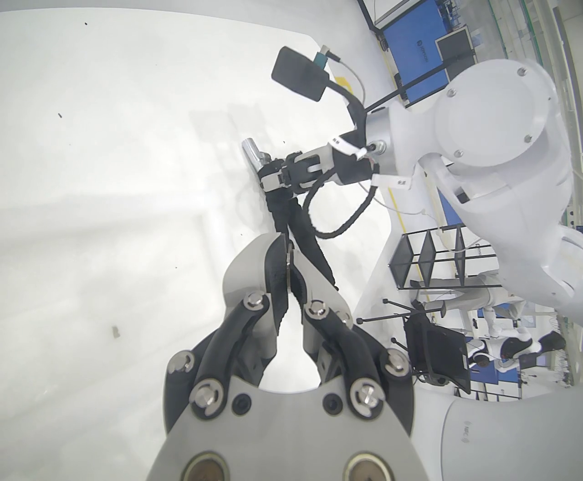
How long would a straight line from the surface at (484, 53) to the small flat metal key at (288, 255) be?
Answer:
607.1 cm
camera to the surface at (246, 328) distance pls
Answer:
8.2 cm
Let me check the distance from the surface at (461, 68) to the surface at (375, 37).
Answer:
275.4 cm
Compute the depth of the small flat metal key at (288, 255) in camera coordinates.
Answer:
12.4 cm
